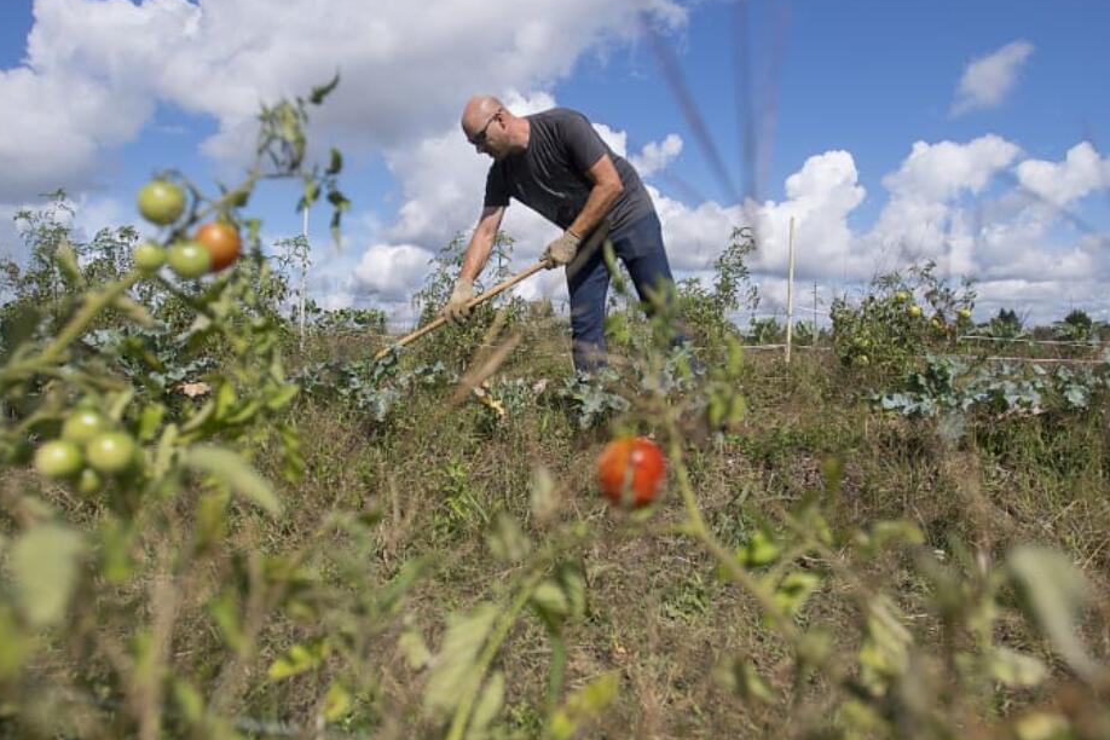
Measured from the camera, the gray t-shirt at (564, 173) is 4.554m away.
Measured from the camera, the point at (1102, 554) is 2.784m away.
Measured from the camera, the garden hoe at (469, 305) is 4.183m away.
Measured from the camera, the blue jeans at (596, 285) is 4.442m away.
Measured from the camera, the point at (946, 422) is 3.548m away.
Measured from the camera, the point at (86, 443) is 1.517m away.
